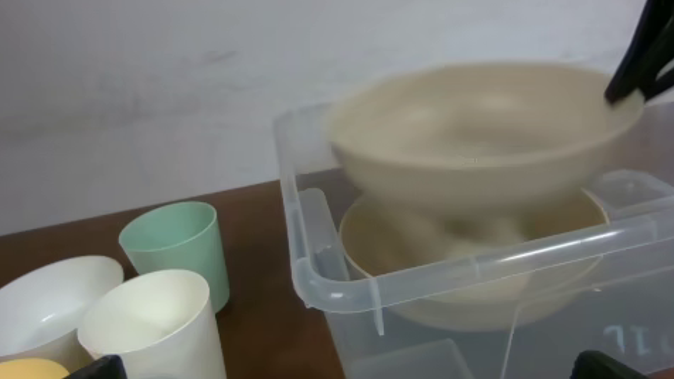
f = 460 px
- Depth of the spot at pixel (289,7) from the viewer?
- 22.1 in.
- Check if the spot at pixel (463,7) is closer to camera than the spot at pixel (436,270). Write 1 for yes and 0 for no.
- 0
- At what distance from the camera does the spot at pixel (535,51) appear?
- 24.4 in.
- What distance separates the spot at pixel (322,238) from the camera?
- 9.5 in.
- Range to the spot at pixel (516,255)?
- 7.5 in.
- Checking: how far is the spot at pixel (501,275) from my camera right now?
- 7.5 in.
- Tell me how far it is between the spot at pixel (436,270) and the spot at pixel (501,275).
- 1.1 in.
